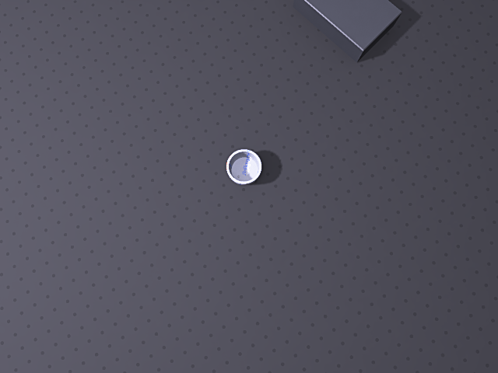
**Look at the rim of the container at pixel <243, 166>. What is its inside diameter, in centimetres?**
About 2.7 cm.

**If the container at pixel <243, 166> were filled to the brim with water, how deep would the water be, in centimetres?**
About 1.7 cm.

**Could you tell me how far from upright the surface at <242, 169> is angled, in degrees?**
About 90 deg.

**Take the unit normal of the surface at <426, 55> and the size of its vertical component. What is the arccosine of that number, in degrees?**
About 0 deg.

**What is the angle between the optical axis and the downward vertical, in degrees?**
About 8 deg.

